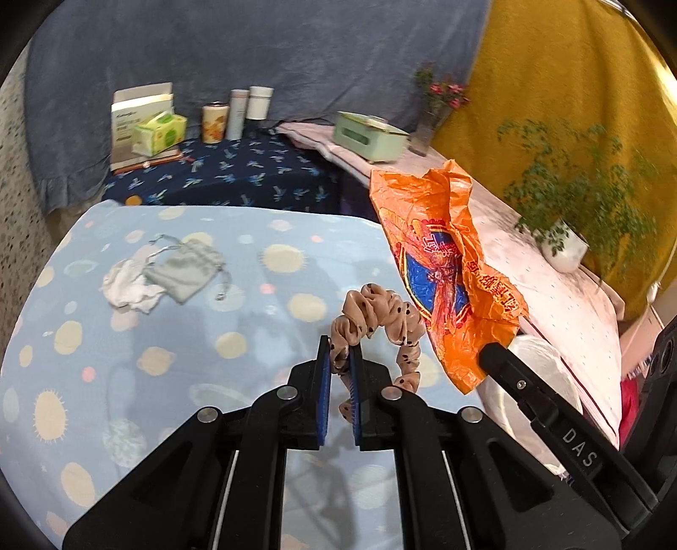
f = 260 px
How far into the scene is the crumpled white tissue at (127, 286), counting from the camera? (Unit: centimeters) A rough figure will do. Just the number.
24
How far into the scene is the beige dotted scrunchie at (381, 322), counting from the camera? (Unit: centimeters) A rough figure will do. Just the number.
12
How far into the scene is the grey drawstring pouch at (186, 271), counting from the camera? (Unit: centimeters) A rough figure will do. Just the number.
30
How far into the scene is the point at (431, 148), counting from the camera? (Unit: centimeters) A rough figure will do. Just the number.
115
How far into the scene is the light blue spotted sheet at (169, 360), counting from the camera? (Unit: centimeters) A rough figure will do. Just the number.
22
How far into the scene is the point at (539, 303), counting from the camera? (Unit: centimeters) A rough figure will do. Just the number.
43
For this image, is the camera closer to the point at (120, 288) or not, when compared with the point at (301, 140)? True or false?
True
